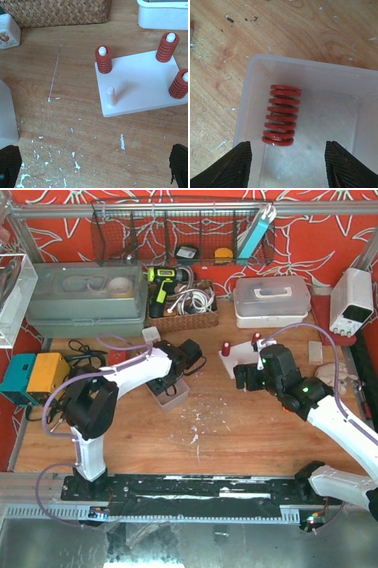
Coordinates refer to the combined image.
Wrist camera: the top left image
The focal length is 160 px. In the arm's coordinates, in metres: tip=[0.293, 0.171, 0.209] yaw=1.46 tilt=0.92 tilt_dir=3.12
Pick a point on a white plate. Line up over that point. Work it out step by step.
White plate: pixel (144, 88)
Going straight down, the gripper lands at: (110, 165)
Offset right in the image ≈ 0.070 m
Offset up in the image ≈ 0.134 m
Image right, in the arm's axes = (cos(yaw), sin(yaw)) = (cos(1.46), sin(1.46)) = (0.111, 0.994)
Image up, in the arm's axes = (-sin(yaw), cos(yaw)) = (-0.994, 0.111)
Move = offset right × image right + offset up × image up = 0.070 × (0.111, 0.994) + 0.134 × (-0.994, 0.111) = (-0.125, 0.084) m
Goal = tip + move = (0.293, 0.171) + (-0.125, 0.084) = (0.168, 0.255) m
Distance to move = √((-0.125)² + 0.084²) = 0.151 m
Lined up before the move (within 0.02 m)? 0.151 ≥ 0.02, so no
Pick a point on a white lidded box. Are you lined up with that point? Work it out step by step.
White lidded box: pixel (181, 16)
Going straight down, the gripper lands at: (110, 165)
Offset right in the image ≈ 0.158 m
Offset up in the image ≈ 0.275 m
Image right, in the arm's axes = (cos(yaw), sin(yaw)) = (cos(1.46), sin(1.46)) = (0.111, 0.994)
Image up, in the arm's axes = (-sin(yaw), cos(yaw)) = (-0.994, 0.111)
Move = offset right × image right + offset up × image up = 0.158 × (0.111, 0.994) + 0.275 × (-0.994, 0.111) = (-0.256, 0.188) m
Goal = tip + move = (0.293, 0.171) + (-0.256, 0.188) = (0.037, 0.359) m
Distance to move = √((-0.256)² + 0.188²) = 0.318 m
Lined up (within 0.02 m)? 0.318 ≥ 0.02, so no
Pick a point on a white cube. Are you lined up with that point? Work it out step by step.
White cube: pixel (3, 31)
Going straight down, the gripper lands at: (110, 165)
Offset right in the image ≈ -0.234 m
Offset up in the image ≈ 0.285 m
Image right, in the arm's axes = (cos(yaw), sin(yaw)) = (cos(1.46), sin(1.46)) = (0.111, 0.994)
Image up, in the arm's axes = (-sin(yaw), cos(yaw)) = (-0.994, 0.111)
Move = offset right × image right + offset up × image up = -0.234 × (0.111, 0.994) + 0.285 × (-0.994, 0.111) = (-0.309, -0.201) m
Goal = tip + move = (0.293, 0.171) + (-0.309, -0.201) = (-0.016, -0.030) m
Distance to move = √((-0.309)² + (-0.201)²) = 0.369 m
Lined up (within 0.02 m)? 0.369 ≥ 0.02, so no
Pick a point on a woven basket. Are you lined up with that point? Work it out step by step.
Woven basket: pixel (54, 12)
Going straight down, the gripper lands at: (110, 165)
Offset right in the image ≈ -0.116 m
Offset up in the image ≈ 0.330 m
Image right, in the arm's axes = (cos(yaw), sin(yaw)) = (cos(1.46), sin(1.46)) = (0.111, 0.994)
Image up, in the arm's axes = (-sin(yaw), cos(yaw)) = (-0.994, 0.111)
Move = offset right × image right + offset up × image up = -0.116 × (0.111, 0.994) + 0.330 × (-0.994, 0.111) = (-0.341, -0.079) m
Goal = tip + move = (0.293, 0.171) + (-0.341, -0.079) = (-0.048, 0.092) m
Distance to move = √((-0.341)² + (-0.079)²) = 0.350 m
Lined up (within 0.02 m)? 0.350 ≥ 0.02, so no
